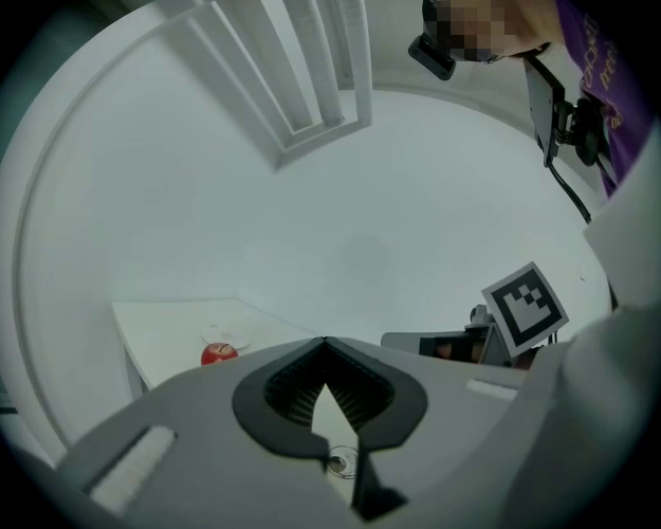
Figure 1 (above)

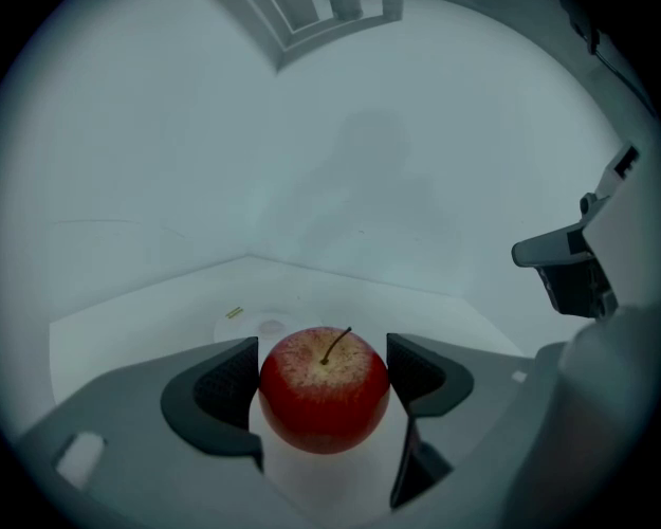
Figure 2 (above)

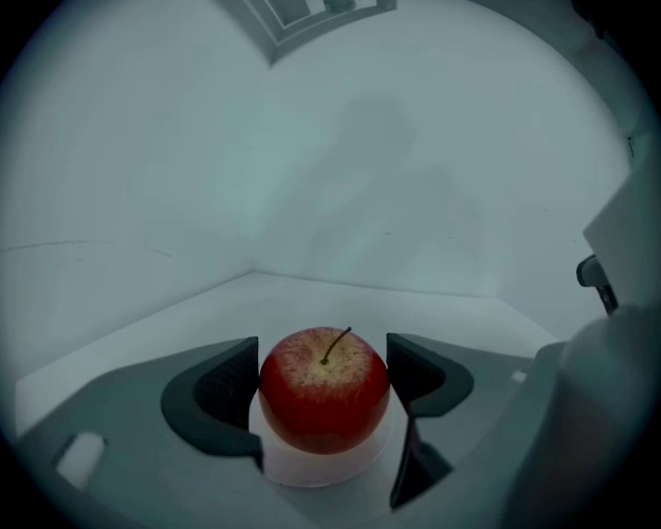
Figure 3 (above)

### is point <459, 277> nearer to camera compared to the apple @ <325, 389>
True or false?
False.

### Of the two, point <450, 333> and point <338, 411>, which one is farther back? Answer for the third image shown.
Of the two, point <450, 333> and point <338, 411>, the farther is point <450, 333>.

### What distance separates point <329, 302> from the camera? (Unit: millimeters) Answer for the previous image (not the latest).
Relative to the camera, point <329, 302> sits at a depth of 349 mm.

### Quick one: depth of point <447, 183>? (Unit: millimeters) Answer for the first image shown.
The range from the camera to point <447, 183> is 666 mm.

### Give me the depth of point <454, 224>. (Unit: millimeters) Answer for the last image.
Looking through the camera, point <454, 224> is about 373 mm away.

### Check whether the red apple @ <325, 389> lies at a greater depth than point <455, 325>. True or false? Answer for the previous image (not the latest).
False.

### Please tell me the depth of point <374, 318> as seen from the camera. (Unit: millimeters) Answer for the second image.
Point <374, 318> has a depth from the camera of 306 mm.

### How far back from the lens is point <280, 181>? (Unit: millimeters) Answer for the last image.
Relative to the camera, point <280, 181> sits at a depth of 430 mm.

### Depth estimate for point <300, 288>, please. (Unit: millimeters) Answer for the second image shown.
Seen from the camera, point <300, 288> lies at a depth of 393 mm.

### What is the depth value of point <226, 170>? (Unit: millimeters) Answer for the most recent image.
Point <226, 170> sits 346 mm from the camera.

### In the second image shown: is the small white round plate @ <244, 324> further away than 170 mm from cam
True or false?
True.

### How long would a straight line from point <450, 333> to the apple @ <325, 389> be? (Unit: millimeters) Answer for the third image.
The direct distance between point <450, 333> and the apple @ <325, 389> works out to 285 mm.

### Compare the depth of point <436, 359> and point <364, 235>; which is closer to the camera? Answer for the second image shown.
Checking point <436, 359> against point <364, 235>, the one with less depth is point <436, 359>.

